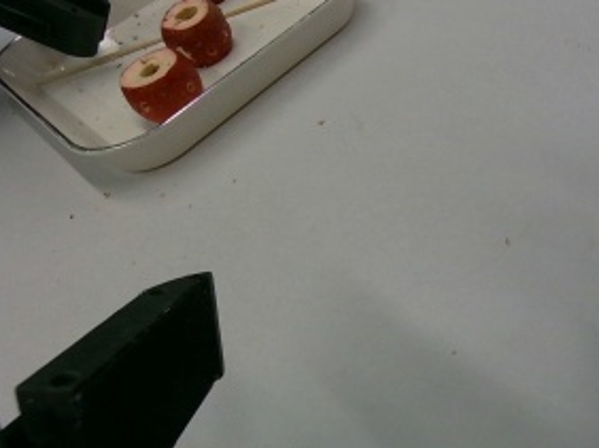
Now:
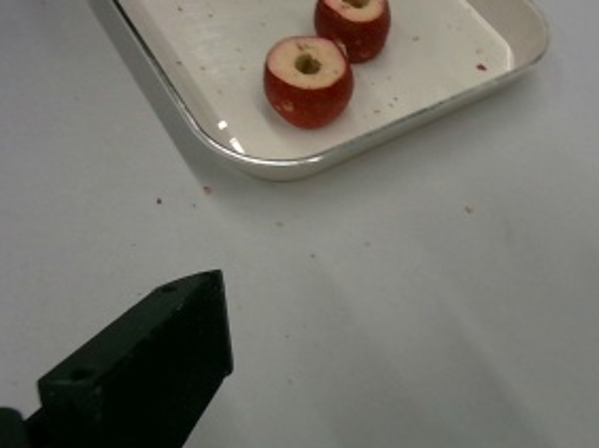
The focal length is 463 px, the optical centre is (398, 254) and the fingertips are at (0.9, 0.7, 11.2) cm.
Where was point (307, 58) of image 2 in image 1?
[149, 66]
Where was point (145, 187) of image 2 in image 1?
[57, 208]
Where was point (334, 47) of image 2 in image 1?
[169, 51]
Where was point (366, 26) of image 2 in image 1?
[197, 28]
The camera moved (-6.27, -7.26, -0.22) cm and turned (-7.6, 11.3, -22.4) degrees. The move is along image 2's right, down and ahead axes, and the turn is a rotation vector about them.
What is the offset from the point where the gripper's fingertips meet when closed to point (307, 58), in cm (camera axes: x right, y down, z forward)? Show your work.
Same point in image 1: (149, 66)
Lens distortion: small
Corrected for the turn = (149, 66) rotated by (7.6, -11.3, 22.4) degrees = (119, -161)
Disparity in y = -161 − 58 = -219 px
Pixels from centre = -161 − 254 = -415 px
Depth = (focal length × move down − pixels from centre × move ahead) ÷ disparity = (463 × (-7.26) − (-415) × (-0.22)) ÷ (-219) = (-3361.38 − 91.3) ÷ (-219) = -3452.68 ÷ (-219) = 15.8 cm
Right of the camera = (x − centre x) × depth ÷ focal length = (307 − 398) × 15.8 ÷ 463 = -3.1 cm
Down from the camera = (y − centre y) × depth ÷ focal length = (58 − 254) × 15.8 ÷ 463 = -6.7 cm
Offset = (right, down, depth) − fingertips = (-3.1, -6.7, 15.8) − (0.9, 0.7, 11.2) = (-4.0, -7.4, 4.6) cm
If I closed now, would that point be between the fingertips? no
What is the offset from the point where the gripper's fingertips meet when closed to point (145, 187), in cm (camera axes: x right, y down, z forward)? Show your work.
Same point in image 1: (57, 208)
Lens distortion: small
Corrected for the turn = (57, 208) rotated by (7.6, -11.3, 22.4) degrees = (-59, -49)
Disparity in y = -49 − 187 = -236 px
Pixels from centre = -49 − 254 = -303 px
Depth = (focal length × move down − pixels from centre × move ahead) ÷ disparity = (463 × (-7.26) − (-303) × (-0.22)) ÷ (-236) = (-3361.38 − 66.66) ÷ (-236) = -3428.04 ÷ (-236) = 14.5 cm
Right of the camera = (x − centre x) × depth ÷ focal length = (145 − 398) × 14.5 ÷ 463 = -7.9 cm
Down from the camera = (y − centre y) × depth ÷ focal length = (187 − 254) × 14.5 ÷ 463 = -2.1 cm
Offset = (right, down, depth) − fingertips = (-7.9, -2.1, 14.5) − (0.9, 0.7, 11.2) = (-8.8, -2.8, 3.3) cm
If I closed now, would that point be between the fingertips? no
